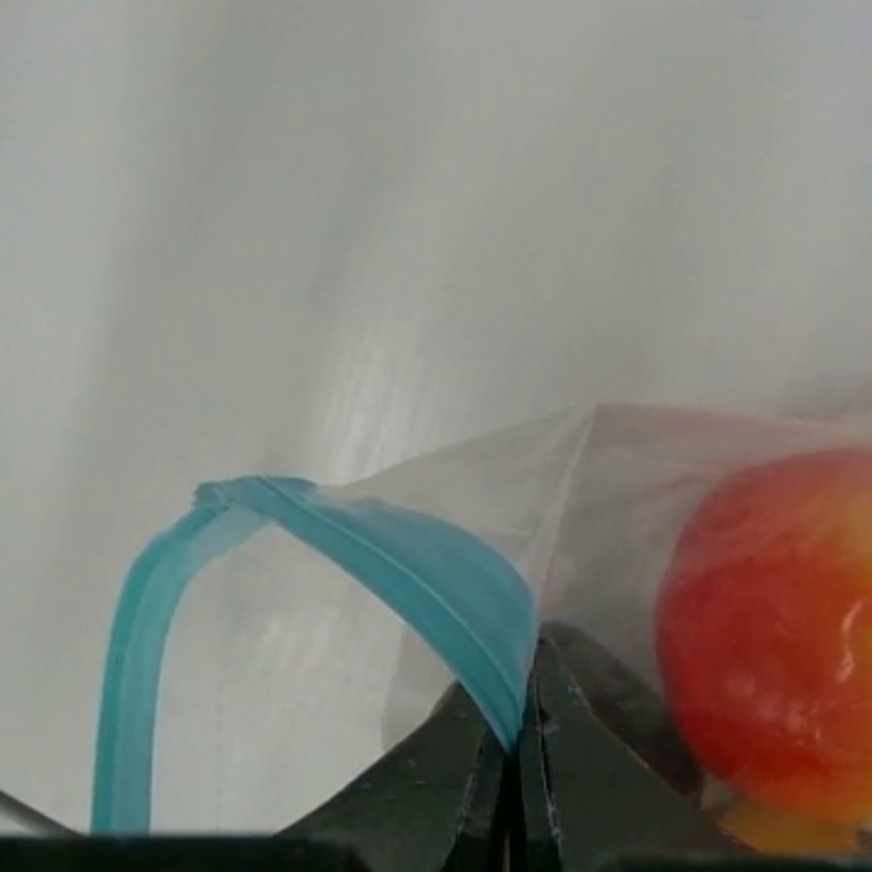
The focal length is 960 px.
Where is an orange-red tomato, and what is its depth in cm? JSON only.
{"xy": [811, 584], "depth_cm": 20.9}
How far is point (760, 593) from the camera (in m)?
0.213
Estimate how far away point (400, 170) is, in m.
0.287
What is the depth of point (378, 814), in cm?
8.1
